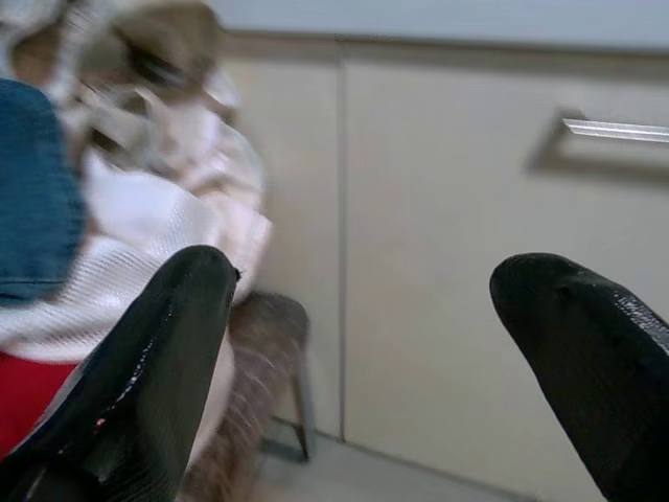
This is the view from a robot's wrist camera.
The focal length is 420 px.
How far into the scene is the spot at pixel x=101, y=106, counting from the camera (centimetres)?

24.0 cm

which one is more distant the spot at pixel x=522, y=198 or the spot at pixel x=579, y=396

the spot at pixel x=522, y=198

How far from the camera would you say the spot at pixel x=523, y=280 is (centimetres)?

9.1 cm

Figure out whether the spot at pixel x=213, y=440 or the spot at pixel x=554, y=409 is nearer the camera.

the spot at pixel x=554, y=409

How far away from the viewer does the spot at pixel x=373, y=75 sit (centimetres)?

35.4 cm

